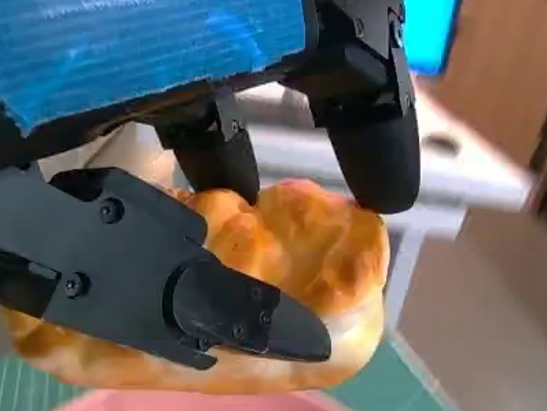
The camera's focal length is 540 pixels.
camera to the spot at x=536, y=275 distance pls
It's 227.0 centimetres away.
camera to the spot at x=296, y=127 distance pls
It's 92.1 centimetres away.
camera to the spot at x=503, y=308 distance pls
It's 194.5 centimetres away.
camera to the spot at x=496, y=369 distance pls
It's 159.3 centimetres away.
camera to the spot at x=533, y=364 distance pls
It's 163.6 centimetres away.
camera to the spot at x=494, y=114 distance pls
It's 313.4 centimetres away.
